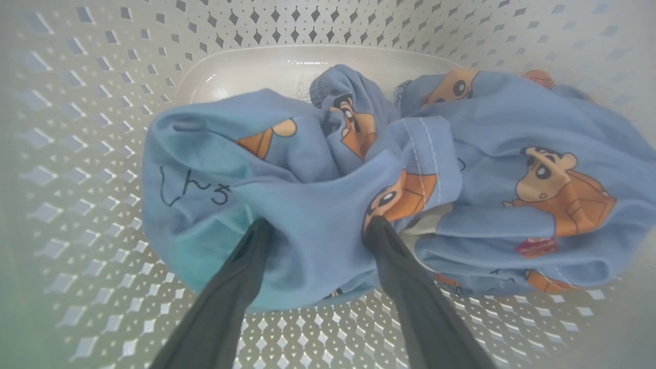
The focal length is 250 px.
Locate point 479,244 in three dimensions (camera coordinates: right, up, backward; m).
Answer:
(0.073, -0.031, -0.121)

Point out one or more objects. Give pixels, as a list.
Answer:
- clothes (318,169)

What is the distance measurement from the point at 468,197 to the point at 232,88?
6.10 inches

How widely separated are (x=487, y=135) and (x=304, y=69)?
0.121 m

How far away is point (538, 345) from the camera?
13.3 cm

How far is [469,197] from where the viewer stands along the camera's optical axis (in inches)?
4.92

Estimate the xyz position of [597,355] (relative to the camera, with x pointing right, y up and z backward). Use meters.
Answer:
(0.132, -0.086, -0.115)

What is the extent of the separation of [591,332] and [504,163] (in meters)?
0.102

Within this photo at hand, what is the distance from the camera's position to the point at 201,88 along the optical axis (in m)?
0.158

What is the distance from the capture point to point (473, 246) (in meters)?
0.122

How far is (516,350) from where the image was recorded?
13.7 cm

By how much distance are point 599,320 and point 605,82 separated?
12.5cm

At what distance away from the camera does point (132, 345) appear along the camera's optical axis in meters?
0.104

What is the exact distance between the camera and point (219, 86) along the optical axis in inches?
6.43

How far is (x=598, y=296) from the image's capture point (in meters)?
0.132

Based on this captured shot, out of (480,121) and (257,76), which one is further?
(257,76)
